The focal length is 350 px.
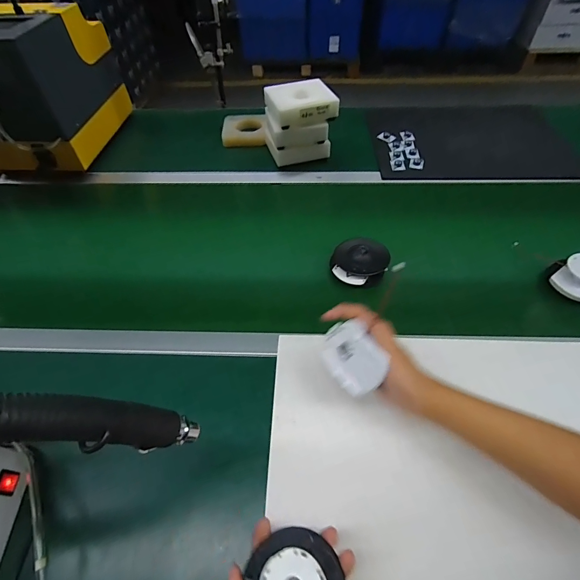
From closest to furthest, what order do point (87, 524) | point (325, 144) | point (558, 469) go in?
1. point (558, 469)
2. point (87, 524)
3. point (325, 144)

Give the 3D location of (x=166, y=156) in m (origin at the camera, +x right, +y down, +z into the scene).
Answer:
(-0.335, -0.363, 0.935)

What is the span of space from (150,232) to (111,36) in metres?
1.65

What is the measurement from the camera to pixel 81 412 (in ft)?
0.75

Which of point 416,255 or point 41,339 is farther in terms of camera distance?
point 416,255

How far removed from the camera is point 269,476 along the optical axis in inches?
16.93

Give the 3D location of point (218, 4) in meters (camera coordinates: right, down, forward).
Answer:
(-0.164, -0.652, 0.788)

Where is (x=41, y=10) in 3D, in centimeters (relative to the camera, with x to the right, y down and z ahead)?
(-51.8, -58.4, 72.1)

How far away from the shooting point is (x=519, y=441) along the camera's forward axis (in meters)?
0.34

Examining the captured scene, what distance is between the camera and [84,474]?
442 millimetres

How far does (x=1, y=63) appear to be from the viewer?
2.149ft

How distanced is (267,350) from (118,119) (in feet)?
2.68

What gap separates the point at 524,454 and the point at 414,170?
63.8 cm

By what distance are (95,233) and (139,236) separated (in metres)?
0.13

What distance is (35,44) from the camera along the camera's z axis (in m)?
0.67

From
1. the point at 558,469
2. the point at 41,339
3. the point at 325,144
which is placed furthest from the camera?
the point at 325,144

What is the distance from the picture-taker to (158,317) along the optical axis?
4.152 feet

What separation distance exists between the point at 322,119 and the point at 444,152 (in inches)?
13.56

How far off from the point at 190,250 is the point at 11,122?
1.889 feet

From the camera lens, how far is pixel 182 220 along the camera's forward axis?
115.4cm

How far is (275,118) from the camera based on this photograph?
763 millimetres

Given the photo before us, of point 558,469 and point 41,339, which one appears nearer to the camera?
point 558,469
